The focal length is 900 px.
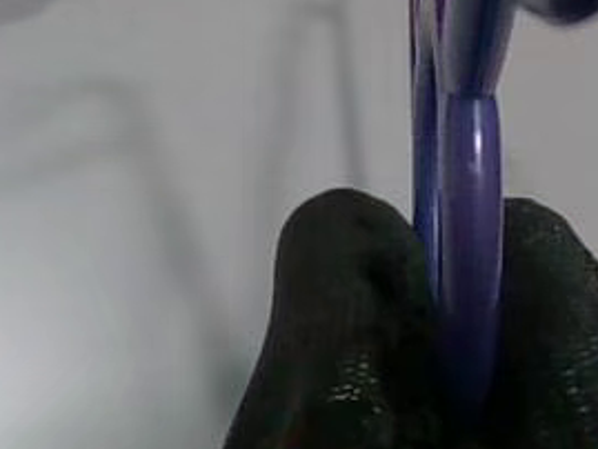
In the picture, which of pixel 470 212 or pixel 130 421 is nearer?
pixel 470 212

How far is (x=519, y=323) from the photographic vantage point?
0.068 metres

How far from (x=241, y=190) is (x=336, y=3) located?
10.3cm

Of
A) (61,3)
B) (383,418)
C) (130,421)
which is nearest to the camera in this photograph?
(383,418)

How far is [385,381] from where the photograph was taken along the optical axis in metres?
0.064

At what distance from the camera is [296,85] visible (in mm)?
261

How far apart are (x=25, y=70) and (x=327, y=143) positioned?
86 millimetres

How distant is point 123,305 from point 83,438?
0.108 ft

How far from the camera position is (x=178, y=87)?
0.830 feet

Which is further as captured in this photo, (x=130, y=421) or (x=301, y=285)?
(x=130, y=421)

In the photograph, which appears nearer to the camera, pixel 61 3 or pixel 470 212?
pixel 470 212

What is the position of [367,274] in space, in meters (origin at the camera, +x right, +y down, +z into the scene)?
(0.006, 0.004, 0.073)

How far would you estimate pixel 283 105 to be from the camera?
0.829ft

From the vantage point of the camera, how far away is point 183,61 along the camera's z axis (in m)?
0.263

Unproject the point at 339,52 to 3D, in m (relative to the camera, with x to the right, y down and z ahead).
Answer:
(0.013, -0.054, 0.276)

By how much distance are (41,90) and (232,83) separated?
0.052 metres

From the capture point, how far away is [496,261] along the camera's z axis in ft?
0.222

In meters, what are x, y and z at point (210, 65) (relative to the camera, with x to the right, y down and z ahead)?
(-0.026, -0.047, 0.263)

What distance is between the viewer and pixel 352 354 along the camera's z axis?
6.5 cm

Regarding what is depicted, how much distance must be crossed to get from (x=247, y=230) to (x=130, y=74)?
2.76 inches

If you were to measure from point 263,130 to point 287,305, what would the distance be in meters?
0.173

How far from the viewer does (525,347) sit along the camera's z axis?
0.066 meters

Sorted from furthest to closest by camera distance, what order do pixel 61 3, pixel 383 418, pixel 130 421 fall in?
pixel 61 3, pixel 130 421, pixel 383 418
